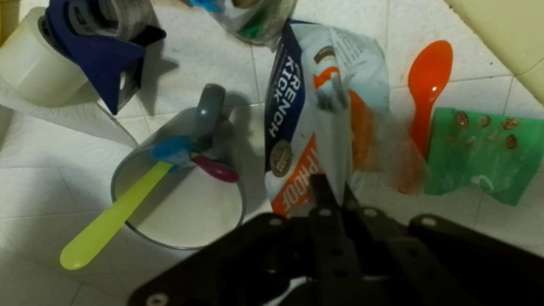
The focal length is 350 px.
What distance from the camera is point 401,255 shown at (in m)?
0.10

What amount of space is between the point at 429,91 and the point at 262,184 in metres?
0.18

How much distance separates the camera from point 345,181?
0.15m

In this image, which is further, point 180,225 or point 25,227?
point 25,227

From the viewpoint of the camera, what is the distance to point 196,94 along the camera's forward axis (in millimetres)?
318

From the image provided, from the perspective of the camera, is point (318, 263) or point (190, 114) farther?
point (190, 114)

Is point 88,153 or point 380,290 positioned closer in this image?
point 380,290

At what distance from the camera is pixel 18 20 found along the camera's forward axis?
281 millimetres

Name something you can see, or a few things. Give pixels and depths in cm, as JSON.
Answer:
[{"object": "tape dispenser", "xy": [99, 44], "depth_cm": 24.0}]

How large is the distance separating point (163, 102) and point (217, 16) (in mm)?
110

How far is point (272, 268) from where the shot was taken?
12.2 centimetres

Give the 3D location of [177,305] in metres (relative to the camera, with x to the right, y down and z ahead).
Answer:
(-0.023, 0.036, 0.083)

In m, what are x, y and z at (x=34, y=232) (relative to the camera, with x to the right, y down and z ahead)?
(-0.286, 0.096, 0.415)

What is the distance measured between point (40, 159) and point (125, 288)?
21.7 cm

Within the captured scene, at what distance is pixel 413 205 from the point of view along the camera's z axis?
15.26 inches

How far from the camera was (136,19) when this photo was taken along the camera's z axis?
0.26 meters

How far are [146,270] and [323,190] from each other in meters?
0.38

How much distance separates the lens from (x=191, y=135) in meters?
0.22
